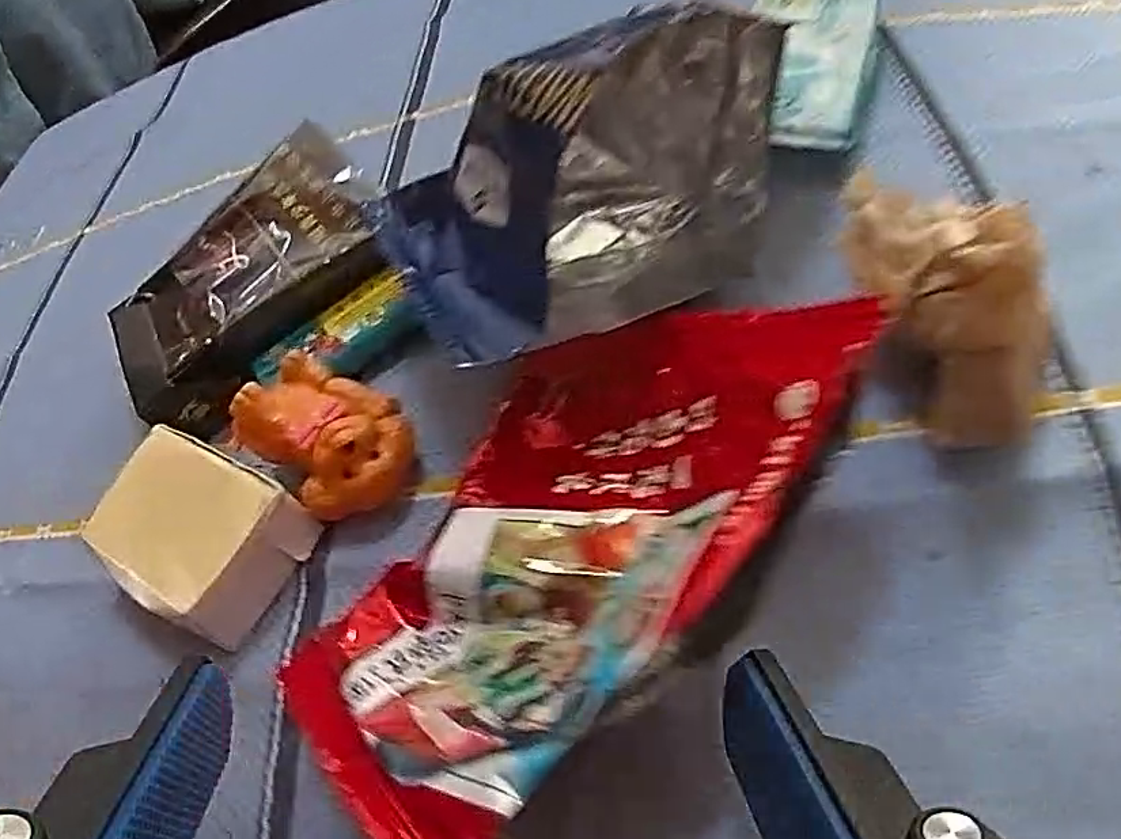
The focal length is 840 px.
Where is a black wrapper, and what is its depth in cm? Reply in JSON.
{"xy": [242, 276], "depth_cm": 21.3}
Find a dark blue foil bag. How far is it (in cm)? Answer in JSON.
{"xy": [609, 167], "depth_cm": 14.0}
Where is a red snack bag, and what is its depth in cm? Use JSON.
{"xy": [595, 520], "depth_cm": 14.1}
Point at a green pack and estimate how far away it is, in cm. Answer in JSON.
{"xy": [820, 65], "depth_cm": 19.9}
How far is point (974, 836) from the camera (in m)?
0.066
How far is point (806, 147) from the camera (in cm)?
19.2
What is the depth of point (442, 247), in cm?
16.6
